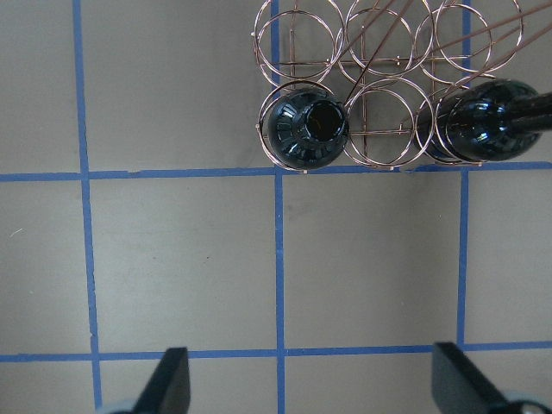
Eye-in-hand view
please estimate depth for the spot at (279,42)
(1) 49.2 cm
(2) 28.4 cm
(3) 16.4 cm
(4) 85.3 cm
1
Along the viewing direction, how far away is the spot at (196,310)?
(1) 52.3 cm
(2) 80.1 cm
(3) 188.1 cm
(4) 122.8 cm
1
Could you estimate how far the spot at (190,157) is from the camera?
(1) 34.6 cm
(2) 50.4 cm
2
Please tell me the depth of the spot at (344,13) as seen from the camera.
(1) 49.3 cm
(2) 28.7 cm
1
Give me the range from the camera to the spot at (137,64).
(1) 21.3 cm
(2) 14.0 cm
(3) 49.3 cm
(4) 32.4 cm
3
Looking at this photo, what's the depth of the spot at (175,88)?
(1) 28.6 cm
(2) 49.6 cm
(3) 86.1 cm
2
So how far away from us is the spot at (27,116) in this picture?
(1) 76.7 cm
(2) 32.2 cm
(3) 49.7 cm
3
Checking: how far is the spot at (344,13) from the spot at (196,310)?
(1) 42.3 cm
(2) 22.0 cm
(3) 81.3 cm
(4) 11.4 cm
1
